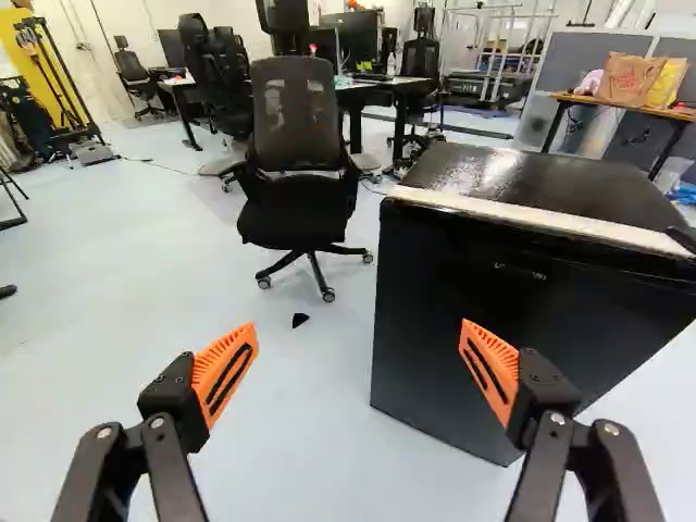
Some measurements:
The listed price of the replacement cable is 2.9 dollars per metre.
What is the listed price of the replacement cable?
The listed price of the replacement cable is 2.9 dollars per metre.
From the camera's viewpoint, is the spot at pixel (148, 208) closer in than the office chair at (294, 207)? Return a boolean.
False
Give the depth of the black fridge at (435, 283) relative to the camera. Use centimetres.
47
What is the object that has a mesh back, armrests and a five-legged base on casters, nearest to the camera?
An office chair
How far away from the viewer does the spot at pixel (356, 139) sit, in centimetres?
218
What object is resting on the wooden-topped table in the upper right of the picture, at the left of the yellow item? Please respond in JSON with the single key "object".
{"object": "brown paper bag"}
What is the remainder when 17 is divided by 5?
The remainder is 2
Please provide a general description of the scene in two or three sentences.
The photo shows an indoor workspace with a pale floor, several desks and a number of dark office chairs. A black, box-shaped appliance stands on the right, and paper bags rest on a table behind it. Two gripper fingers with orange tips extend into the view from the bottom.
